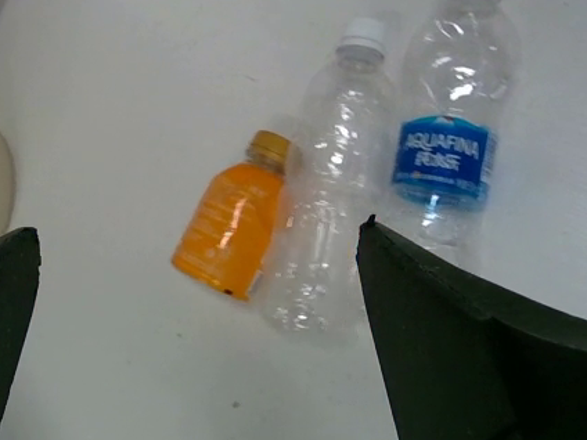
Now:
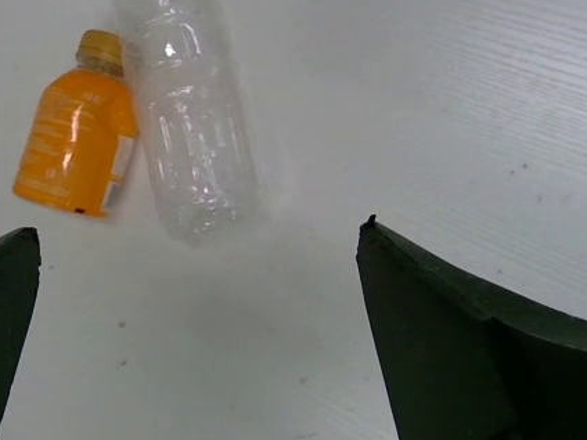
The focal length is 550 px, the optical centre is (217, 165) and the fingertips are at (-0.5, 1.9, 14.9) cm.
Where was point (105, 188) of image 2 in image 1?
[253, 276]
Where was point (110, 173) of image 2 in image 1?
[259, 263]
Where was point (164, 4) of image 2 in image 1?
[343, 120]
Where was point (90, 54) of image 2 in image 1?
[259, 152]
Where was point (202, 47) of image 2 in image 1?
[361, 165]
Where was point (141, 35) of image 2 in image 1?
[312, 144]
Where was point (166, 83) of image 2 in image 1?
[316, 191]
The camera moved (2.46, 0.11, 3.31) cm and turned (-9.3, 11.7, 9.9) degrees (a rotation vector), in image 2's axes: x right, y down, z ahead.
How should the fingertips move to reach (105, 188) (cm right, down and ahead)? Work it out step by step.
Match in image 1: (253, 276)
Lens distortion: small
Corrected for the turn = (253, 276) rotated by (9.3, -11.7, -9.9) degrees = (152, 188)
Parallax in x = 152 − 105 = 47 px
Pixels from centre = 152 − 217 = -65 px
Depth = (focal length × move right − pixels from centre × move ahead) / parallax = (550 × 2.46 − (-65) × 3.31) / 47 = (1353 − (-215.15)) / 47 = 1568.15 / 47 = 33.4 cm
Right of the camera = (x − centre x) × depth / focal length = (105 − 217) × 33.4 / 550 = -6.8 cm
Down from the camera = (y − centre y) × depth / focal length = (188 − 165) × 33.4 / 550 = 1.4 cm
Offset = (right, down, depth) − fingertips = (-6.8, 1.4, 33.4) − (-0.5, 1.9, 14.9) = (-6.3, -0.5, 18.5) cm
If I closed now, would that point be between the fingertips? no
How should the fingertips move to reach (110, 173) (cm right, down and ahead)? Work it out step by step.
Match in image 1: (259, 263)
Lens distortion: small
Corrected for the turn = (259, 263) rotated by (9.3, -11.7, -9.9) degrees = (155, 174)
Parallax in x = 155 − 110 = 45 px
Pixels from centre = 155 − 217 = -62 px
Depth = (focal length × move right − pixels from centre × move ahead) / parallax = (550 × 2.46 − (-62) × 3.31) / 45 = (1353 − (-205.22)) / 45 = 1558.22 / 45 = 34.6 cm
Right of the camera = (x − centre x) × depth / focal length = (110 − 217) × 34.6 / 550 = -6.7 cm
Down from the camera = (y − centre y) × depth / focal length = (173 − 165) × 34.6 / 550 = 0.5 cm
Offset = (right, down, depth) − fingertips = (-6.7, 0.5, 34.6) − (-0.5, 1.9, 14.9) = (-6.2, -1.4, 19.7) cm
If I closed now, would that point be between the fingertips? no
